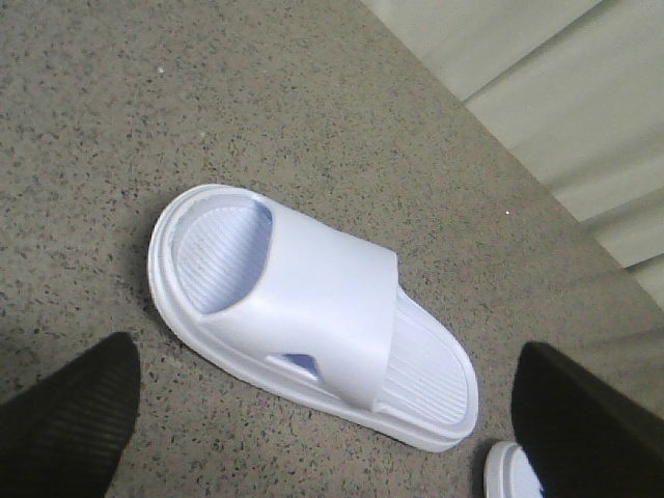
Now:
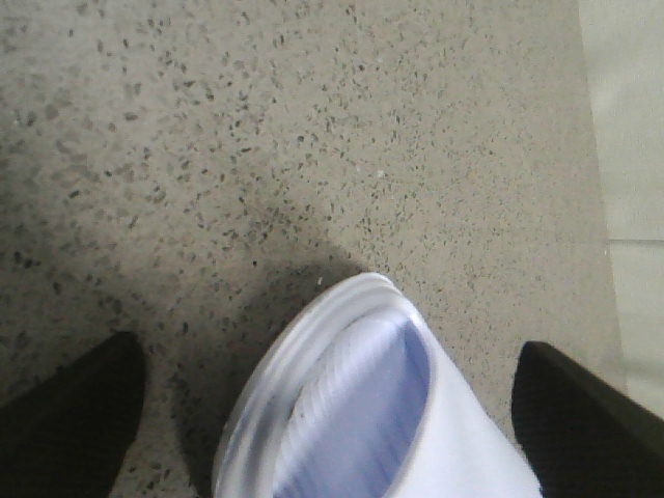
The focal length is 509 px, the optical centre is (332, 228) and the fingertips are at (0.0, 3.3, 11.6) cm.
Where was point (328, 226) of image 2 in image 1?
[179, 177]
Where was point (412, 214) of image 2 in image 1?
[244, 148]
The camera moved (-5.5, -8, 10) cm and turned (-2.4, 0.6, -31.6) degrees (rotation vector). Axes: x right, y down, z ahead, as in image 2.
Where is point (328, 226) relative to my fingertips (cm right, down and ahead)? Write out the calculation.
Match in image 1: (179, 177)
Lens distortion: small
With the camera's turn undone = (179, 177) rotated by (2.4, -0.6, 31.6) degrees = (228, 81)
Disparity in y = 81 - 226 = -145 px
Pixels from centre = 81 - 228 = -147 px
Depth = (focal length * move down - pixels from centre * move ahead) / disparity = (509 * (-8) - (-147) * 10) / (-145) = (-4072 - (-1470)) / (-145) = -2602 / (-145) = 17.9 cm
Right of the camera = (x - centre x) * depth / focal length = (328 - 332) * 17.9 / 509 = -0.1 cm
Down from the camera = (y - centre y) * depth / focal length = (226 - 228) * 17.9 / 509 = -0.1 cm
Offset = (right, down, depth) - fingertips = (-0.1, -0.1, 17.9) - (0.0, 3.3, 11.6) = (-0.1, -3.4, 6.3) cm
Between the fingers? no
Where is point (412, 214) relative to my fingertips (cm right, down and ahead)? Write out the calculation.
Match in image 1: (244, 148)
Lens distortion: small
With the camera's turn undone = (244, 148) rotated by (2.4, -0.6, 31.6) degrees = (299, 91)
Disparity in y = 91 - 214 = -123 px
Pixels from centre = 91 - 228 = -137 px
Depth = (focal length * move down - pixels from centre * move ahead) / disparity = (509 * (-8) - (-137) * 10) / (-123) = (-4072 - (-1370)) / (-123) = -2702 / (-123) = 22.0 cm
Right of the camera = (x - centre x) * depth / focal length = (412 - 332) * 22.0 / 509 = 3.5 cm
Down from the camera = (y - centre y) * depth / focal length = (214 - 228) * 22.0 / 509 = -0.6 cm
Offset = (right, down, depth) - fingertips = (3.5, -0.6, 22.0) - (0.0, 3.3, 11.6) = (3.5, -3.9, 10.4) cm
Between the fingers? no
